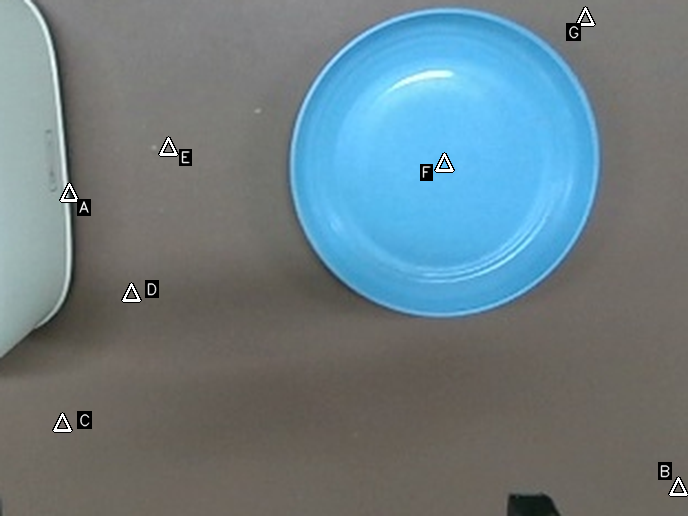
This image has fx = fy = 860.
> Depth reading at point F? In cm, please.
57
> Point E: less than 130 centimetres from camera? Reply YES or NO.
YES
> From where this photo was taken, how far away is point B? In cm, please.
63
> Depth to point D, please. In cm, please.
58
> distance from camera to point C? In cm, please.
60
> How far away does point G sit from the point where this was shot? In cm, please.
56
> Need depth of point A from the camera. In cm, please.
56
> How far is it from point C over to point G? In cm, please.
45
